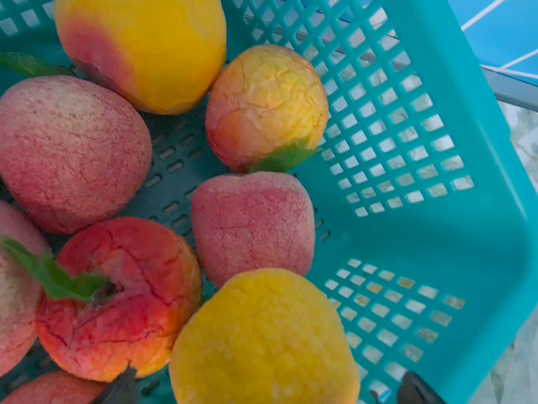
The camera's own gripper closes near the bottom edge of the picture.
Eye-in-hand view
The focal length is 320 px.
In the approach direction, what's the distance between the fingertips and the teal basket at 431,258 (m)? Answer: roughly 0.084 metres
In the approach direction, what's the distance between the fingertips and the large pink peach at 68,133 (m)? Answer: roughly 0.064 metres
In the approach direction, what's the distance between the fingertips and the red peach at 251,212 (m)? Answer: roughly 0.067 metres
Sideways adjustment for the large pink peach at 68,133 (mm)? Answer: left: 76 millimetres
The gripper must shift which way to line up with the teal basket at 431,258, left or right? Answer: right
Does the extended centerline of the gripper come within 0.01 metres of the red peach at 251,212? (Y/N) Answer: N
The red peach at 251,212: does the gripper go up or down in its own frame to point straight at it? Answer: up
